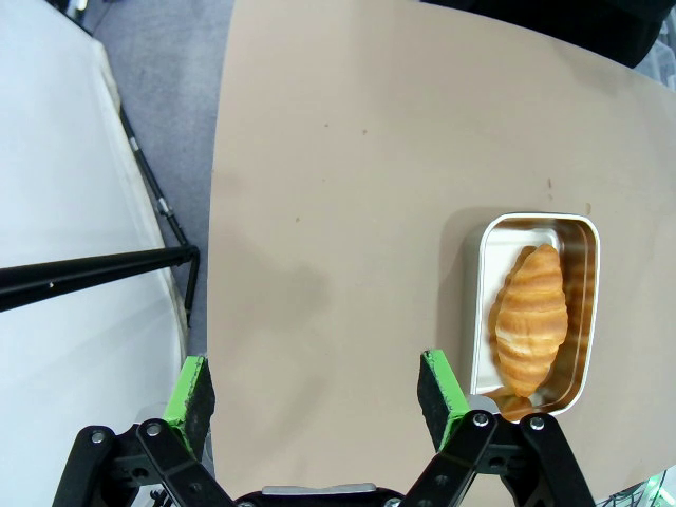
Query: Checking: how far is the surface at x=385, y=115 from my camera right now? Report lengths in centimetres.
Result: 32 centimetres.
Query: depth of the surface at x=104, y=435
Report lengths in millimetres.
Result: 81 millimetres.
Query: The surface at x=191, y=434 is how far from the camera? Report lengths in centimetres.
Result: 10 centimetres.
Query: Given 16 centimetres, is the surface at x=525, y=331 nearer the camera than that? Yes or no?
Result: No.
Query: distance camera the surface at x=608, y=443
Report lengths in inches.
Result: 15 inches.
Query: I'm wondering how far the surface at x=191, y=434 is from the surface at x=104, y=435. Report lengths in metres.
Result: 0.03 metres.
